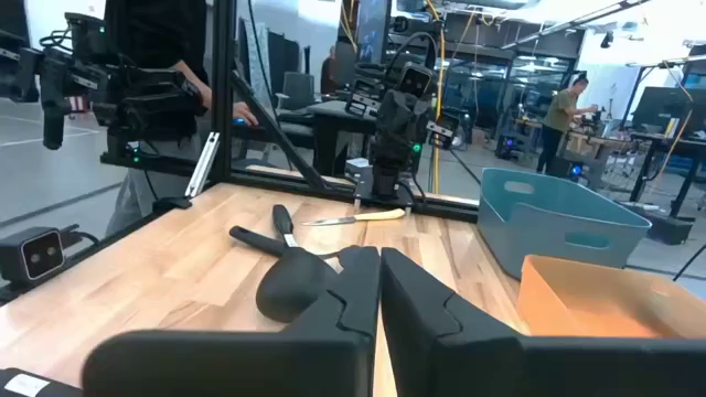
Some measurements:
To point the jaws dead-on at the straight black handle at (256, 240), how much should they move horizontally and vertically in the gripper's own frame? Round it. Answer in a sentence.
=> Move 14 centimeters left and 18 centimeters down.
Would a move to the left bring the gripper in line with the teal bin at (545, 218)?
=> no
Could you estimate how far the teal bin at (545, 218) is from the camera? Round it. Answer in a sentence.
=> It's about 48 centimeters away.
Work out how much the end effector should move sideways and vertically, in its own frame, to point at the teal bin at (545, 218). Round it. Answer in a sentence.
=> The gripper should go 25 centimeters right and 13 centimeters down.
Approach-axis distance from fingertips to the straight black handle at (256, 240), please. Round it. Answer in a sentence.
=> I'd say 36 centimeters.
